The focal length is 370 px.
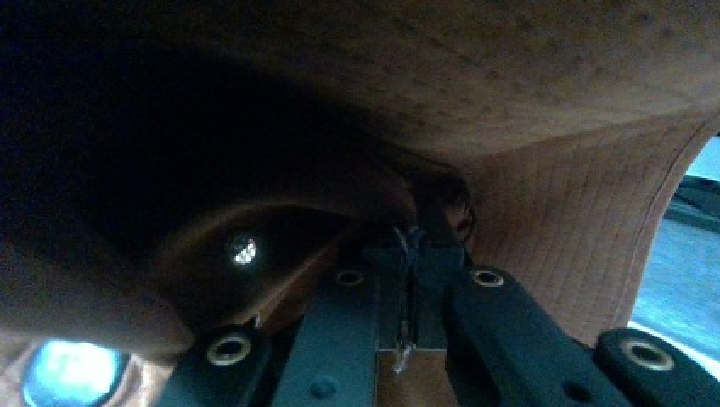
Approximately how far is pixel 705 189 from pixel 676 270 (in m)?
0.610

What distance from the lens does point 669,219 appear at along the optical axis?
1.507 m

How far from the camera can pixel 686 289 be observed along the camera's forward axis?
3.964 feet

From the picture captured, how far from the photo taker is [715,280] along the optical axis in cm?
122.4

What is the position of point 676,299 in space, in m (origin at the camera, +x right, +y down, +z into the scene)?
(1.022, 0.311, 1.181)

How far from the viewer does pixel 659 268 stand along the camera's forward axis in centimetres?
129.3

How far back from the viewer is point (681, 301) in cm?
117.4

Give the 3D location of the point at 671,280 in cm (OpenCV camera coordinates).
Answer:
(106.2, 26.4, 124.6)

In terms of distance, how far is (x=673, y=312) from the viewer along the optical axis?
3.757 feet

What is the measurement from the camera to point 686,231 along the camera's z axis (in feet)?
4.704

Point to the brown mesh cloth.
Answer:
(551, 102)

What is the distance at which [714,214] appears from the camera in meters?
1.494
